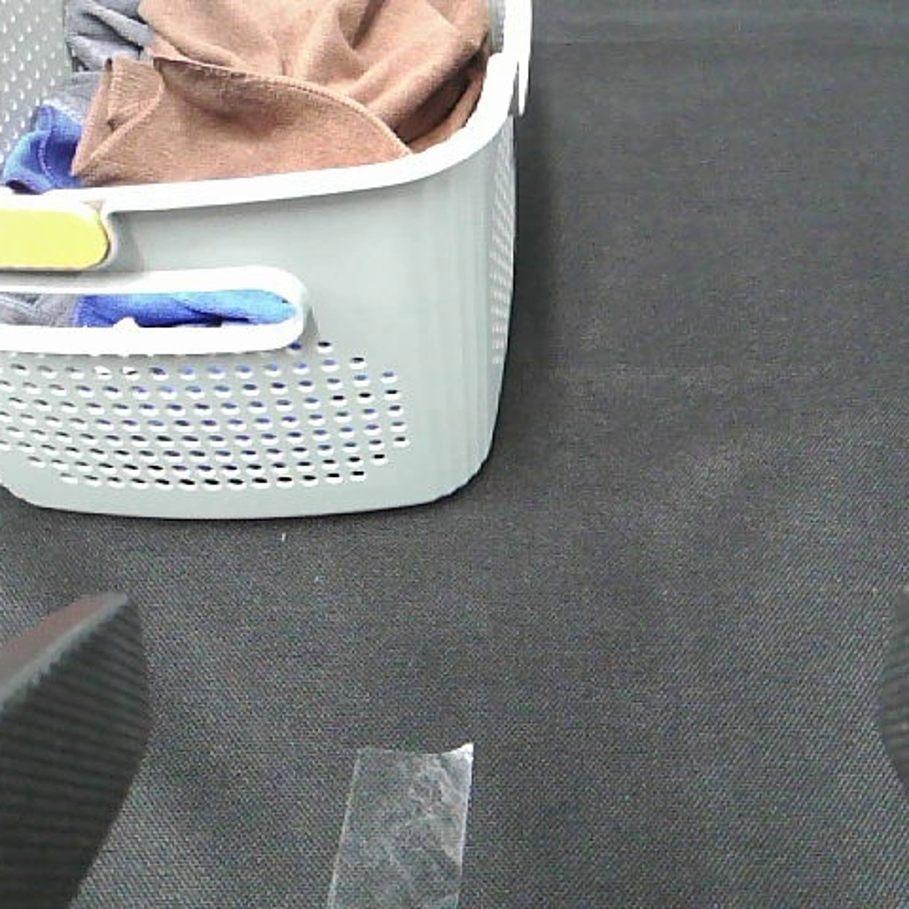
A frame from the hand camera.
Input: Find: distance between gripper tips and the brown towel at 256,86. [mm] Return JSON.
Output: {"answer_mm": 387}
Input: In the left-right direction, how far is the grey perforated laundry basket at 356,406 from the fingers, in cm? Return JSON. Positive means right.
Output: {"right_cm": -5.7}
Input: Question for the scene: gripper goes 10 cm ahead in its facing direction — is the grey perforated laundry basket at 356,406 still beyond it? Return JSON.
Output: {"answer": true}
